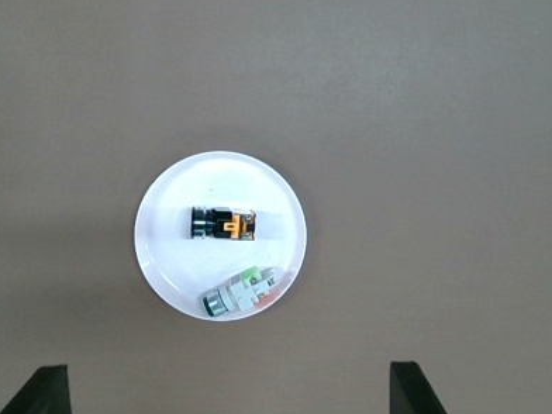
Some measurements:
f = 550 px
**Estimate depth: pixel <403, 52>.
A: 95.5 cm
B: 252.4 cm
C: 155.3 cm
D: 58.7 cm**
D

**Estimate how far from the lens pixel <354, 302> is.
A: 62.2 cm
B: 94.8 cm**
A

**How far away from the viewer does pixel <224, 338> sit?
A: 267.5 cm
B: 62.0 cm
C: 29.9 cm
D: 128.8 cm**
B

**What's the camera's distance to pixel <186, 290>?
A: 60.4 cm
B: 268.5 cm
C: 127.4 cm
D: 565.9 cm**
A

**What's the range from the camera to pixel <44, 21>?
A: 149.2 cm
B: 56.4 cm
C: 34.7 cm
D: 91.8 cm**
B

**At what distance from the camera does pixel <479, 79> appear?
A: 37.7 cm
B: 59.5 cm**
B

**Camera-to-pixel <307, 407> range?
A: 118.4 cm
B: 63.6 cm**
B

